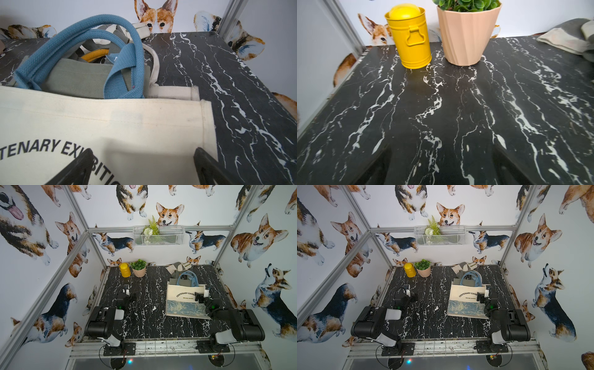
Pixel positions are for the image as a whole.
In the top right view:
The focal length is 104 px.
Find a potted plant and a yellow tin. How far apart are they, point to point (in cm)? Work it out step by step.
Potted plant: at (467, 31), depth ≈ 20.8 cm
Yellow tin: at (409, 36), depth ≈ 23.3 cm
Offset across the image ≈ 12.3 cm
Depth offset = 23.3 - 20.8 = 2.5 cm
Total distance = √(offset across the image² + depth offset²) = √(12.3² + 2.5²) = 12.6 cm
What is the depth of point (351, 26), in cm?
35.7
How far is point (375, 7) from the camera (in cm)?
32.8
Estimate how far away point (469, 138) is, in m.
0.167
